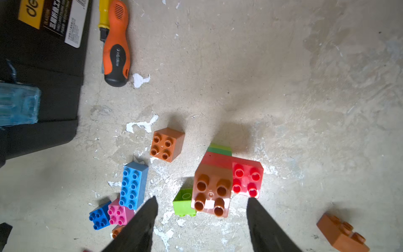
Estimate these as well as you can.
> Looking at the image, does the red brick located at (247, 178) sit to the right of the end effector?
Yes.
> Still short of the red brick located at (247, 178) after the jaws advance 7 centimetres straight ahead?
No.
